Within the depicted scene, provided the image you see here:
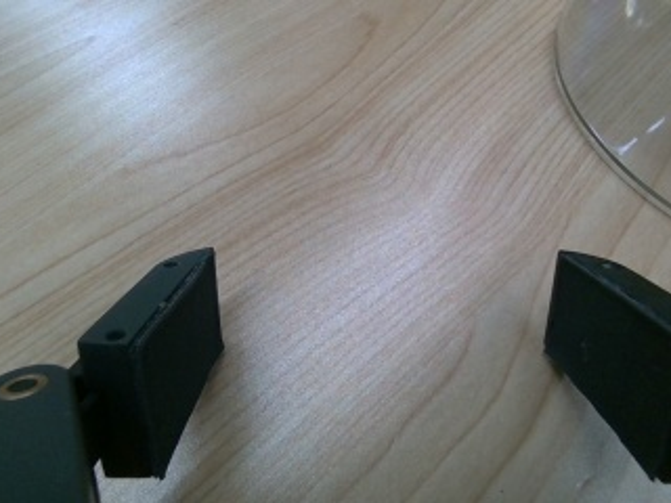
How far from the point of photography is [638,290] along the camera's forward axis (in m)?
0.072

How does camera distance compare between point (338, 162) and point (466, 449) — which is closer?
point (466, 449)

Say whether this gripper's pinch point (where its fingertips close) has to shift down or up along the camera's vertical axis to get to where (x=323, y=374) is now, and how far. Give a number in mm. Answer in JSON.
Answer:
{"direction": "down", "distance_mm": 19}

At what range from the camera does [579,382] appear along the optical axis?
0.269 ft

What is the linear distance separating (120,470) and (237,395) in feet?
0.112

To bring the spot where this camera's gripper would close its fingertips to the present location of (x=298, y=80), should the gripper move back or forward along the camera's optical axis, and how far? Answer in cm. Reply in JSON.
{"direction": "forward", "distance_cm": 3.0}

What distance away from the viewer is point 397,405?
0.317 feet

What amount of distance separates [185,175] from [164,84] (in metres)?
0.038

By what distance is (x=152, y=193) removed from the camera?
12.3cm

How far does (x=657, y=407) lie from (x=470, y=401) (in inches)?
1.49

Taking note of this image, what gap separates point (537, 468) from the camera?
0.296 feet

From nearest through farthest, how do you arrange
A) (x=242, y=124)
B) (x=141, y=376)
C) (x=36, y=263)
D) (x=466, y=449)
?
(x=141, y=376) < (x=466, y=449) < (x=36, y=263) < (x=242, y=124)

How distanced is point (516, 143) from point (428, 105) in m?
0.028

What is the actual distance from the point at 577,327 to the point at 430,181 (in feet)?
0.188

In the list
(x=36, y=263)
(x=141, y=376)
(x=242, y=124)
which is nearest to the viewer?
(x=141, y=376)

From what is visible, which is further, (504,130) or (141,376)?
(504,130)

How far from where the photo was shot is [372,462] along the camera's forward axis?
0.300 ft

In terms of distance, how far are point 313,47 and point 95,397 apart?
127 mm

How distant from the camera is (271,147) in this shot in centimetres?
13.1

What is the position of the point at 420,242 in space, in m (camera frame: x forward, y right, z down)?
(0.115, 0.022, -0.002)

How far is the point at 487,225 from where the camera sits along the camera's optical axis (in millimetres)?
117

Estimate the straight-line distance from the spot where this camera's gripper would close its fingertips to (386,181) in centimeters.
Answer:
2.9

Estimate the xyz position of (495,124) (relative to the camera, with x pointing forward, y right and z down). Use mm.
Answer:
(134, 48, -38)

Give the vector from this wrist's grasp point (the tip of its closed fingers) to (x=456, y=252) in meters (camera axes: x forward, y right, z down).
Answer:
(0.000, 0.019, -0.007)

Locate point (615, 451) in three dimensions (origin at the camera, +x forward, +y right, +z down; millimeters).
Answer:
(92, 57, 41)

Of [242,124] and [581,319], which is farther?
[242,124]

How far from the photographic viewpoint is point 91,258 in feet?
0.375
